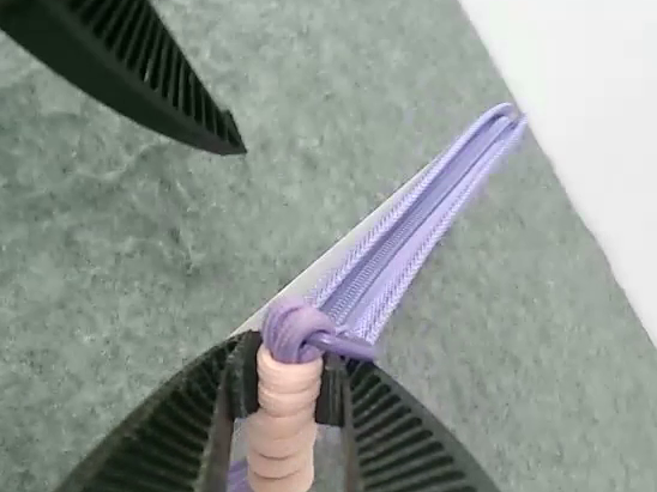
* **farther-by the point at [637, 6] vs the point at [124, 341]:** 7.7 inches.
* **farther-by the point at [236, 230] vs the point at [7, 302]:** 2.9 inches.
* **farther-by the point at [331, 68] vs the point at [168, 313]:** 4.9 inches.
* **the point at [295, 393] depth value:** 4.7 inches.
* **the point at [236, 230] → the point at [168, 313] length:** 2.4 inches.
